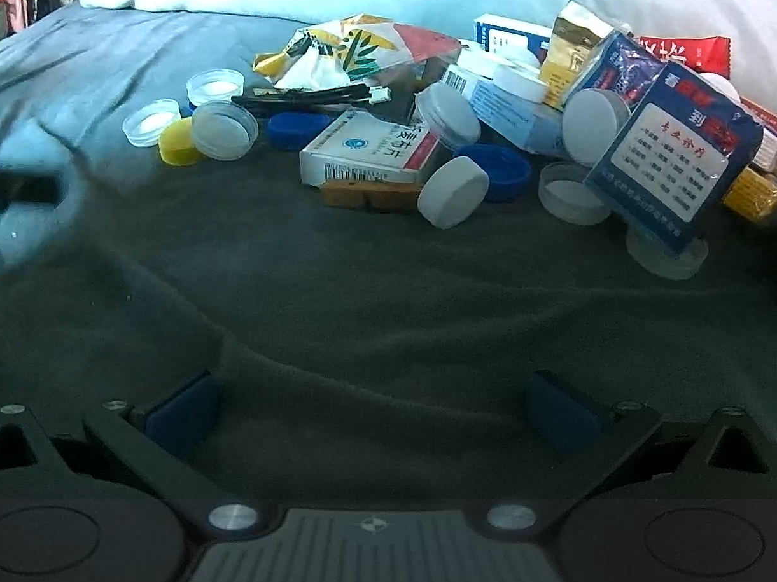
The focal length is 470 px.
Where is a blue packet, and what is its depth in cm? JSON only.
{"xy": [674, 154], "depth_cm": 17.8}
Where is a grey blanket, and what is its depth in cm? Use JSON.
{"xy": [370, 305], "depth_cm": 18.3}
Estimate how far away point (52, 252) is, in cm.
21.3
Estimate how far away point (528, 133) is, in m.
0.237
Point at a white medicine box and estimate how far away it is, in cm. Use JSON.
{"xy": [370, 149], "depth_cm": 23.1}
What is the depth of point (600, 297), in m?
0.178
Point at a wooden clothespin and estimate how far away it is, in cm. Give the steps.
Position in the image: (370, 197)
Endpoints: (320, 194), (417, 198)
Size in the image = √((417 − 320)² + (198 − 194)²) = 97 px
Real size ≈ 4.7 cm
Distance = focal length × real size ÷ size in the image = 470 × 4.7 ÷ 97 = 22.8 cm
